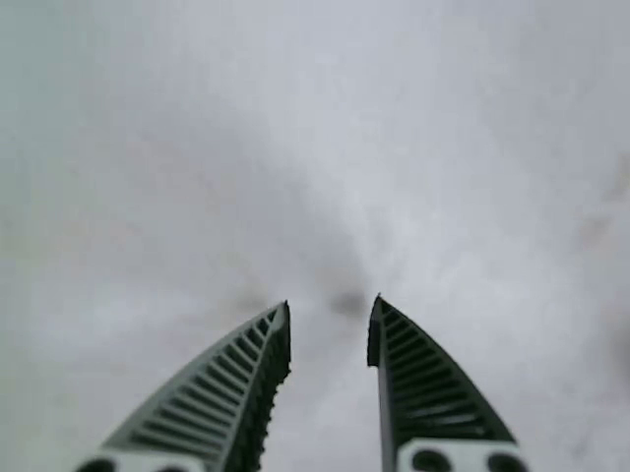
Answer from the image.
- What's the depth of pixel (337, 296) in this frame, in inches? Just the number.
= 5.1
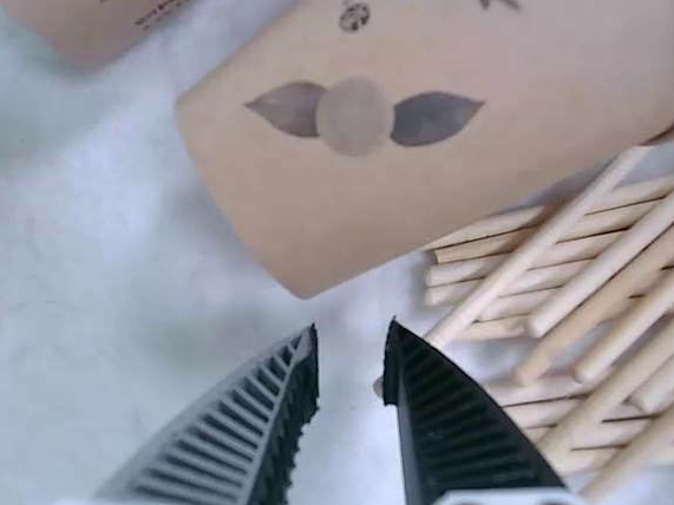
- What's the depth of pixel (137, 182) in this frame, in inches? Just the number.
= 6.0
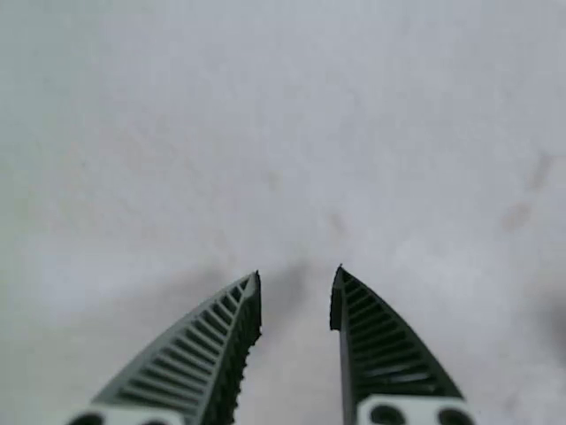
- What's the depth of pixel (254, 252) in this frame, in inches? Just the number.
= 5.4
